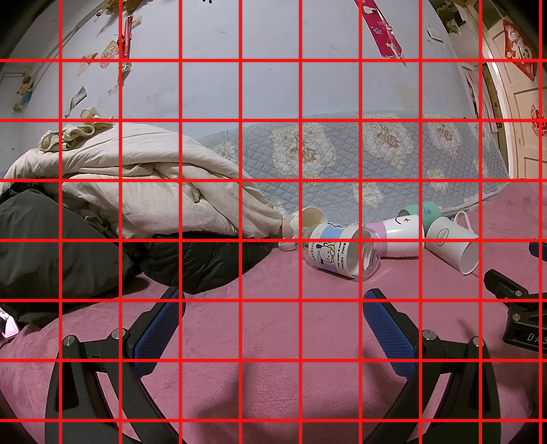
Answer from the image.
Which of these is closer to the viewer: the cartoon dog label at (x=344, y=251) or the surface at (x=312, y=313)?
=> the surface at (x=312, y=313)
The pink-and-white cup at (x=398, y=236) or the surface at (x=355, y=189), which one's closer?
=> the pink-and-white cup at (x=398, y=236)
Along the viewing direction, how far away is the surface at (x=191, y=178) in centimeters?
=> 37 centimetres
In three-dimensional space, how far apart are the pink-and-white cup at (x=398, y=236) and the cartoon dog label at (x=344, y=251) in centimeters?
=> 12 centimetres
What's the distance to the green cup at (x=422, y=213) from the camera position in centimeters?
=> 37 centimetres
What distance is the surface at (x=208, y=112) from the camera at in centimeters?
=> 66 centimetres
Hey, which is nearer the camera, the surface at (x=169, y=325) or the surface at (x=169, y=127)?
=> the surface at (x=169, y=325)
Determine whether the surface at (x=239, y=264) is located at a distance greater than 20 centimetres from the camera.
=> yes
